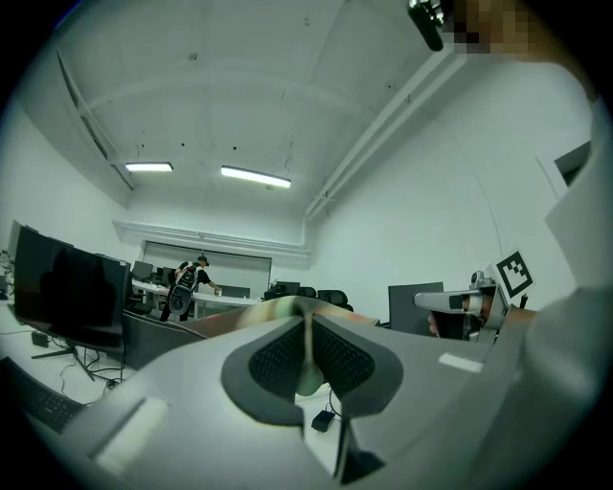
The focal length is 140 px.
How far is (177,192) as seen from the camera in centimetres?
299.6

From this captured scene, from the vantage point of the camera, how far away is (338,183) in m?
2.387

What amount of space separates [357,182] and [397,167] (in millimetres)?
877

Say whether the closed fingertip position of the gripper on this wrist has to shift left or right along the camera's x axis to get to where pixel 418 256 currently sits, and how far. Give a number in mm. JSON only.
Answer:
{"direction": "right", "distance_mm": 1144}

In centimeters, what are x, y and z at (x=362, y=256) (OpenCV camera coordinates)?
(85.4, 17.9, 207.8)

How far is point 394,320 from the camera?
1.700ft

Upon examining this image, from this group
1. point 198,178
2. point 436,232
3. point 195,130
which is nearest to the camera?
point 436,232

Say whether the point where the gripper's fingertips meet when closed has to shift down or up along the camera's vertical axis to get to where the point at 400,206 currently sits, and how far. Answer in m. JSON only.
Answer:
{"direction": "up", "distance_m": 0.511}

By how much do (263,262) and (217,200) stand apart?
2036 millimetres

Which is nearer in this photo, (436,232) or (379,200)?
(436,232)

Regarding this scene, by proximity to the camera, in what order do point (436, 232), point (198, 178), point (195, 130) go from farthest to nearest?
point (198, 178) → point (195, 130) → point (436, 232)

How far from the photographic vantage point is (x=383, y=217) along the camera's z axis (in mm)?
1781

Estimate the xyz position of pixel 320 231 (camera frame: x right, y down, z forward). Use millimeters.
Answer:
(366, -325, 3553)

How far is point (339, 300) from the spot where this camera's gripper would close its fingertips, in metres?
1.434

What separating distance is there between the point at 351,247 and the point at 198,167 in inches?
139.29

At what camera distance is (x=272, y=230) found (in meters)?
3.605

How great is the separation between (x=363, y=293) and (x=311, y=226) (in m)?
2.413

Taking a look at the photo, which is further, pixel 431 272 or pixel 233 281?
pixel 233 281

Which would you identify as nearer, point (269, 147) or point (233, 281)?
point (269, 147)

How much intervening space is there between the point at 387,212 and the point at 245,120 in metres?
2.525

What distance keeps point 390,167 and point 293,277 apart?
3130 mm

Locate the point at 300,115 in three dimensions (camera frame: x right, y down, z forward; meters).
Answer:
(-0.080, -1.925, 1.725)

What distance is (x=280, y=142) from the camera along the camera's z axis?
2.180m

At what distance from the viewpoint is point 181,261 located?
9.838ft

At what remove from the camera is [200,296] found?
254.5cm

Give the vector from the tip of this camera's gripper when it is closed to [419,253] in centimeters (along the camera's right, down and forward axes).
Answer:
(115.2, 3.9, 114.4)

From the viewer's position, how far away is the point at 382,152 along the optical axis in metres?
1.837
